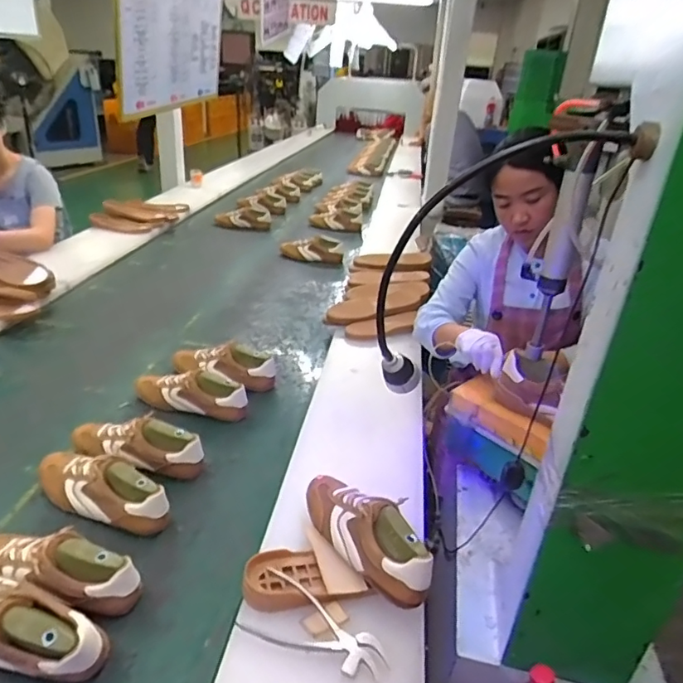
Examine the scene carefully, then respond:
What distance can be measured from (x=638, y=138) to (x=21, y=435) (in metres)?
1.138

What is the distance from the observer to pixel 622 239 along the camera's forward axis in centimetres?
52.5

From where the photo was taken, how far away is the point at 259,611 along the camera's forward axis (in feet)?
2.299

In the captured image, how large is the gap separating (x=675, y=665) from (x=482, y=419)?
1.219 metres

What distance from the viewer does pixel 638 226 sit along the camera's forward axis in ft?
1.617

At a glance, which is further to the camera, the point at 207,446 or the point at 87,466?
the point at 207,446

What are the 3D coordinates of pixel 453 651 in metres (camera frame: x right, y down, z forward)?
(0.169, 0.467, 0.799)

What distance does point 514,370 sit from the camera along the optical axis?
1.018 metres

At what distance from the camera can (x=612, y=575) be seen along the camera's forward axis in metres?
0.649

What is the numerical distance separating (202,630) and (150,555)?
167 millimetres

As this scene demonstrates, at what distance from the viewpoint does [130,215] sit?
7.805 feet

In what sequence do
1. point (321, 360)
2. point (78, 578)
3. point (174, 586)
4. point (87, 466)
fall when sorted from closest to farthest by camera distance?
point (78, 578) < point (174, 586) < point (87, 466) < point (321, 360)

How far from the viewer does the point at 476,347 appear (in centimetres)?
109.1

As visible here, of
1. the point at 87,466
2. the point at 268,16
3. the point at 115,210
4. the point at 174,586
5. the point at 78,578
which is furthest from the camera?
the point at 115,210

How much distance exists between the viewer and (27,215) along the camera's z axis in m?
2.011

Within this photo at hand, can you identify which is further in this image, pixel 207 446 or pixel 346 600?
pixel 207 446

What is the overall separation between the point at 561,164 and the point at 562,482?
0.525 m

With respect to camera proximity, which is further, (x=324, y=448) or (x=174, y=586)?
(x=324, y=448)

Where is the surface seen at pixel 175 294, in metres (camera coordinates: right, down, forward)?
(-0.559, -0.158, 1.783)

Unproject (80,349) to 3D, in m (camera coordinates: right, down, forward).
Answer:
(-0.690, 0.021, 1.404)

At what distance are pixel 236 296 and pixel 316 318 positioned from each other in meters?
0.287

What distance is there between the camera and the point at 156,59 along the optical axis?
135.4 cm

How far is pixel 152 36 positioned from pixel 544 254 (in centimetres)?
106.5
